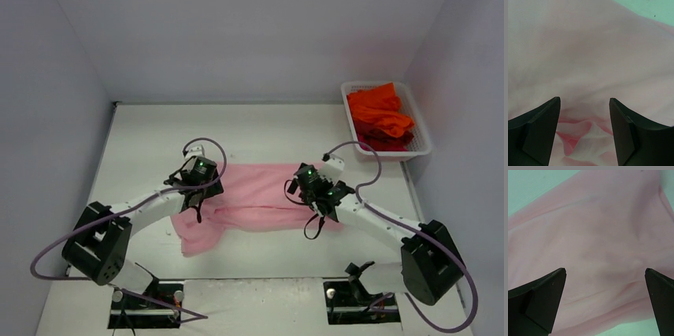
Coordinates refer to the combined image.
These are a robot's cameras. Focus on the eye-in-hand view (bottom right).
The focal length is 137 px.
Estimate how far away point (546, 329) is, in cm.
10.2
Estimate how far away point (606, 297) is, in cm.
21.9
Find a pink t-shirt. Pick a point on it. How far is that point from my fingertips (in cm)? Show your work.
Where the fingertips would meet: pixel (604, 271), depth ≈ 14.9 cm
Pink t-shirt: pixel (599, 239), depth ≈ 21.2 cm
Ahead = object depth - fingertip depth = 21.2 - 14.9 = 6.3 cm
Right of the fingertips ≈ -0.9 cm
Down from the fingertips ≈ -4.1 cm
Straight-line distance = √(ahead² + right² + down²) = √(6.3² + (-0.9)² + (-4.1)²) = 7.6 cm
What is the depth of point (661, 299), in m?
0.10
